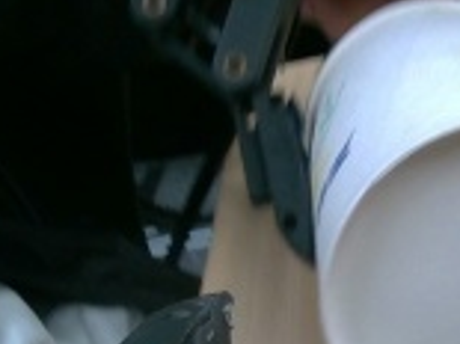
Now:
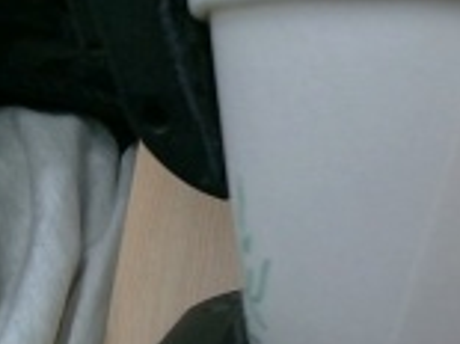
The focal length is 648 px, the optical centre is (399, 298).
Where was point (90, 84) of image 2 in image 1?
[142, 287]
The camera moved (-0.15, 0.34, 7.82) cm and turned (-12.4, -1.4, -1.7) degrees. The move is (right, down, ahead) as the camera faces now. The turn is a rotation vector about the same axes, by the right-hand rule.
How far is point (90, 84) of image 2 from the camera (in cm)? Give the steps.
Match in image 1: (142, 287)
Lens distortion: small
With the camera's turn undone = (142, 287) rotated by (12.4, 1.4, 1.7) degrees = (156, 137)
Shift in x = 156 - 90 = 66 px
Pixels from centre = 156 - 399 = -243 px
Depth = (focal length * move right - pixels from centre * move ahead) / shift = (648 * (-0.15) - (-243) * 7.82) / 66 = (-97.2 - (-1900.26)) / 66 = 1803.06 / 66 = 27.3 cm
